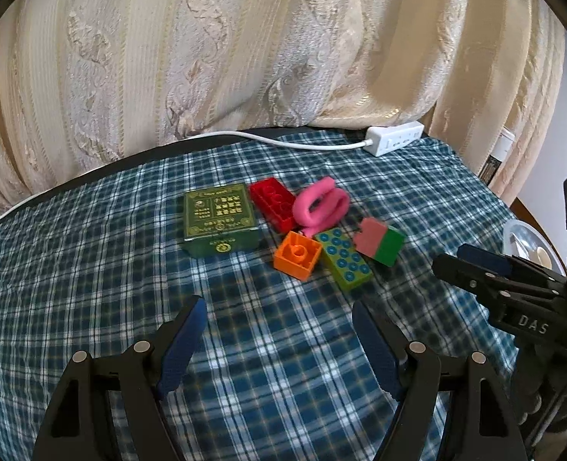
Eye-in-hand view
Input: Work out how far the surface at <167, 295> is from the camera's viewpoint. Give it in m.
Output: Around 0.182 meters.
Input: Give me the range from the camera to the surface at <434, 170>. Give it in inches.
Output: Around 14.1 inches.
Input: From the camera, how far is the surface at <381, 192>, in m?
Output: Around 0.293 meters.
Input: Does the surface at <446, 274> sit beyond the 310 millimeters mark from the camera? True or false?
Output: False.
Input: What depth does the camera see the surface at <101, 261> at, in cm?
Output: Around 19.6 centimeters.
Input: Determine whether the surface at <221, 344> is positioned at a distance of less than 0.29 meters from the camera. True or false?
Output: True.
